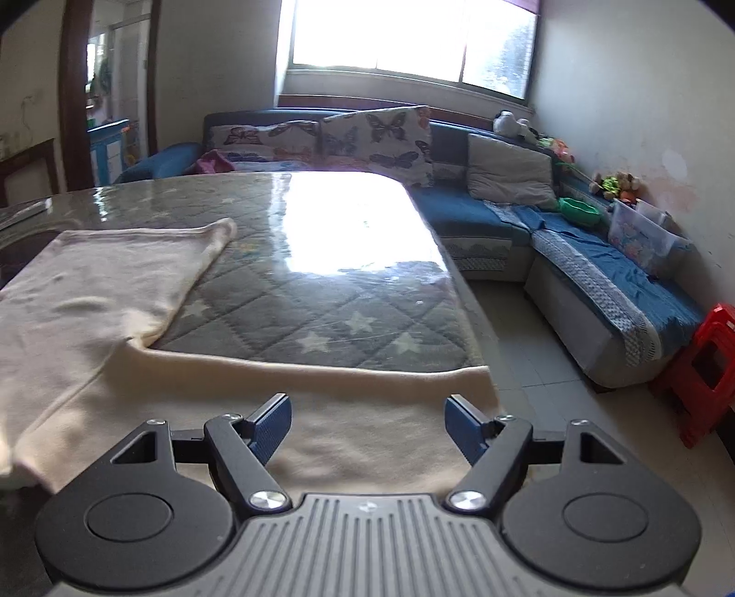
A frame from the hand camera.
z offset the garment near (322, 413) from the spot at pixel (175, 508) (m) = 0.136
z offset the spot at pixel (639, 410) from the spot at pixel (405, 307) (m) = 0.757
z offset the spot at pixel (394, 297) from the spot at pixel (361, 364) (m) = 0.063
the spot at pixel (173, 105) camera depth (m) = 1.505
